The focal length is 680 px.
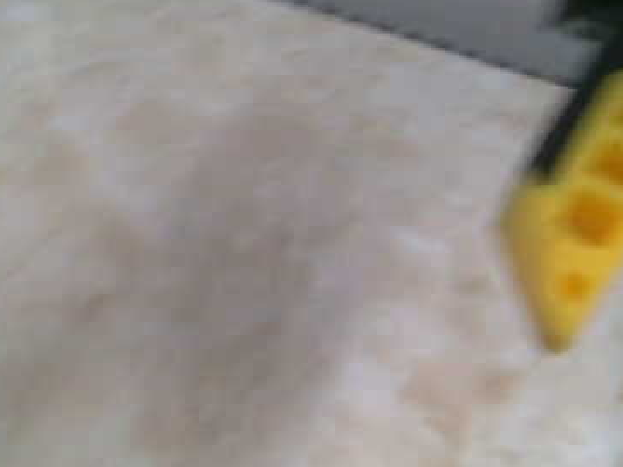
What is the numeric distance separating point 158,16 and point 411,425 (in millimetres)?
411

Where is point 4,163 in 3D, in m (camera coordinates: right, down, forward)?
(-0.193, -0.044, 0.408)

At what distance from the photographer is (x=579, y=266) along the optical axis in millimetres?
142

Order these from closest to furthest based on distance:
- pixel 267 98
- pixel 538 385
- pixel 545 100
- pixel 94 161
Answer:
pixel 538 385 < pixel 94 161 < pixel 267 98 < pixel 545 100

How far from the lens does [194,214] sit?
0.405 m

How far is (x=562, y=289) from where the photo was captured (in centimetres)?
14.3

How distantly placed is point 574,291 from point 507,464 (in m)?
0.206

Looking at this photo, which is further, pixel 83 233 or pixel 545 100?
pixel 545 100

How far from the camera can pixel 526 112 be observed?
1.823 feet

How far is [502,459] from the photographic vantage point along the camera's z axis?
322 millimetres

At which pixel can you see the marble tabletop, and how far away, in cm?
(47, 235), 37.2 cm

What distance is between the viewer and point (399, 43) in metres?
0.604

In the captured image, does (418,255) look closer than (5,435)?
No

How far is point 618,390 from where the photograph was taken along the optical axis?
0.366 metres

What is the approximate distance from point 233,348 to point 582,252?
226 mm

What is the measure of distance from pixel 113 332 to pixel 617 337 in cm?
27.9

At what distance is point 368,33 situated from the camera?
0.609 m

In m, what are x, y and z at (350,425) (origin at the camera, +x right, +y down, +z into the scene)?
(0.018, 0.092, 0.321)
